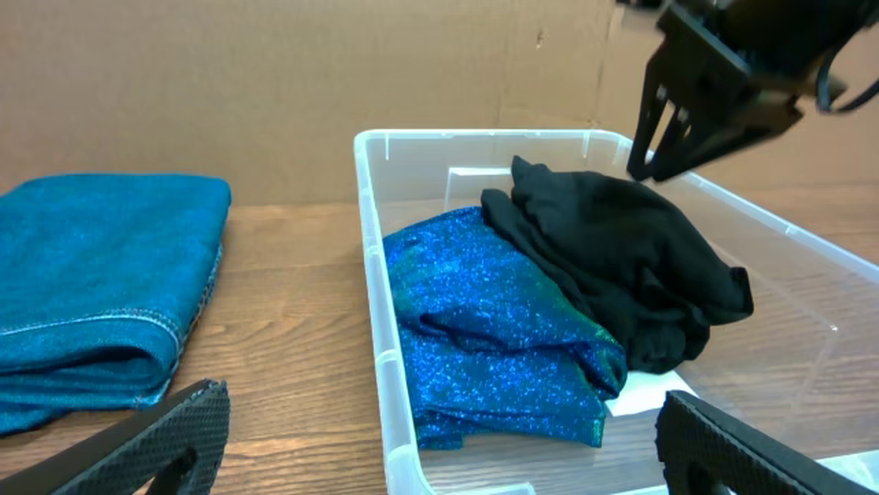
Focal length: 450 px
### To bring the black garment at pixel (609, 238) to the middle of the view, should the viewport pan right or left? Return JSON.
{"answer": "right"}

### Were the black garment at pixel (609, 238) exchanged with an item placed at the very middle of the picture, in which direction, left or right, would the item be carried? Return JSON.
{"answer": "right"}

